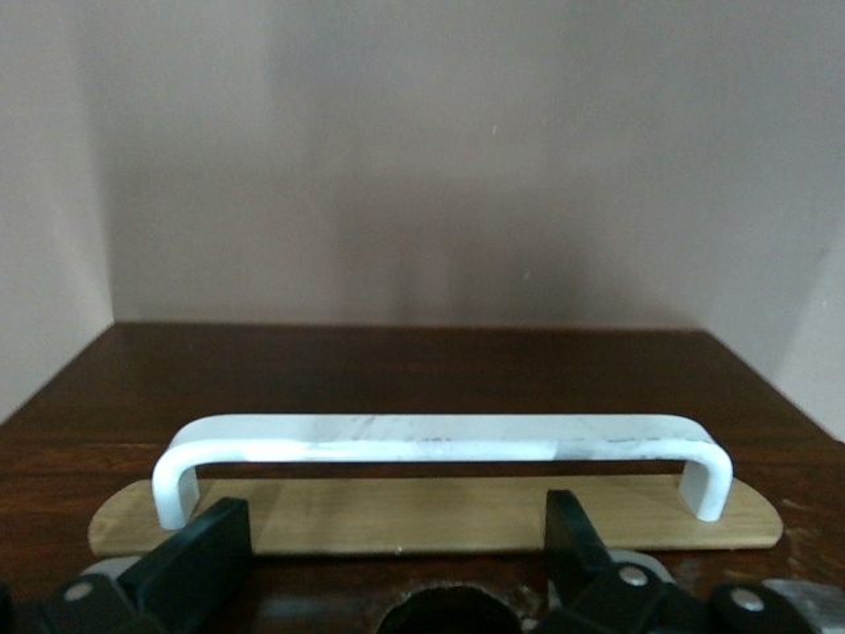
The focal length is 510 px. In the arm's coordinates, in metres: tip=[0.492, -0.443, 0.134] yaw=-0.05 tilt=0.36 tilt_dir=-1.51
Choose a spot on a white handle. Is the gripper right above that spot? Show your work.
White handle: pixel (233, 436)
Going straight down, the gripper lands at: (394, 516)
Gap right in the picture ≈ -0.042 m
Gap up in the picture ≈ 0.039 m
Picture right, in the arm's axes = (cos(yaw), sin(yaw)) = (cos(-0.05), sin(-0.05)) = (0.999, -0.050)
Picture up, in the arm's axes = (-sin(yaw), cos(yaw)) = (0.050, 0.999)
Move = gap right · picture right + gap up · picture up = -0.042 · (0.999, -0.050) + 0.039 · (0.050, 0.999) = (-0.040, 0.041) m
New position = tip + move = (0.492, -0.443) + (-0.040, 0.041) = (0.452, -0.402) m
Distance to move = √((-0.040)² + 0.041²) = 0.057 m
Lined up (within 0.02 m)? 0.057 ≥ 0.02, so no
